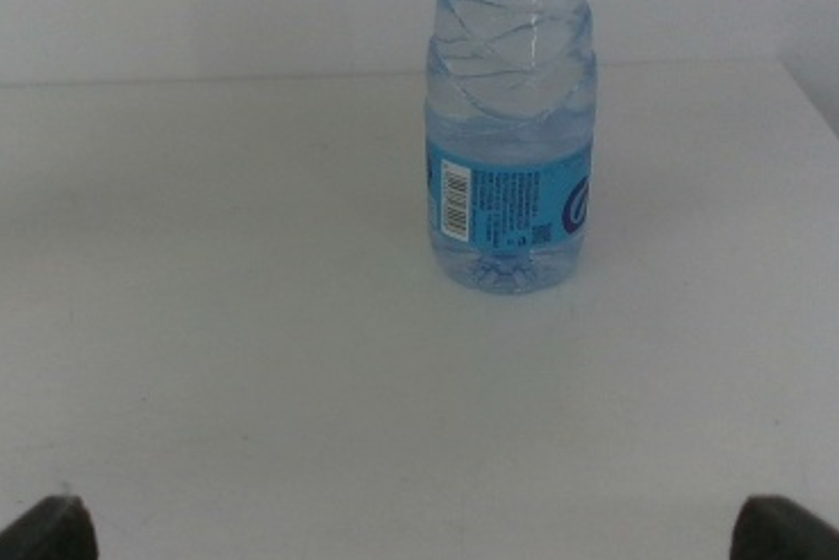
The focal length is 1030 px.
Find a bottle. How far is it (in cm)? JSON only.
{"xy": [510, 48], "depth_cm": 36.1}
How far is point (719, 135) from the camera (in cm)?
53.3
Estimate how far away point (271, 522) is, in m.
0.330
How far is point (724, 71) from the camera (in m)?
0.598
